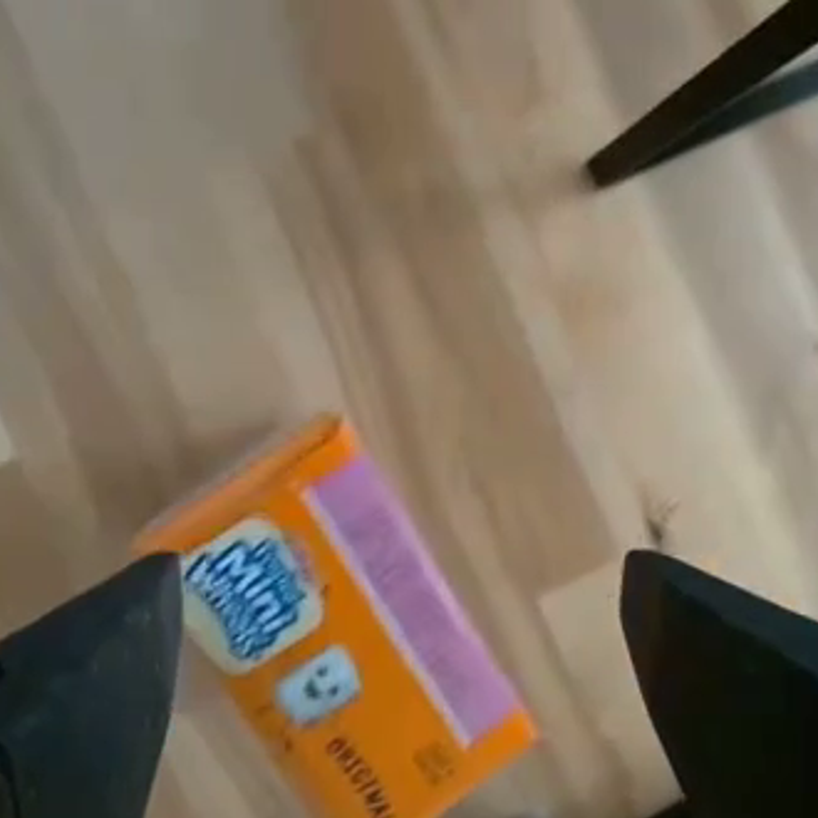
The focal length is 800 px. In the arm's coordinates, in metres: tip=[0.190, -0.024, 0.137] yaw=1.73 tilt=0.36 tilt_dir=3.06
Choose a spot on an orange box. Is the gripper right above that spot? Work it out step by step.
Orange box: pixel (340, 648)
Going straight down, the gripper lands at: (385, 554)
Error right in the picture ≈ -0.008 m
Error up in the picture ≈ -0.017 m
Picture right, in the arm's axes = (cos(yaw), sin(yaw)) = (cos(1.73), sin(1.73)) = (-0.159, 0.987)
Picture up, in the arm's axes = (-sin(yaw), cos(yaw)) = (-0.987, -0.159)
Move = error right × picture right + error up × picture up = -0.008 × (-0.159, 0.987) + (-0.017) × (-0.987, -0.159) = (0.018, -0.005) m
Goal = tip + move = (0.190, -0.024) + (0.018, -0.005) = (0.208, -0.029) m
Distance to move = √(0.018² + (-0.005)²) = 0.019 m
Lined up (within 0.02 m)? 0.019 < 0.02, so yes
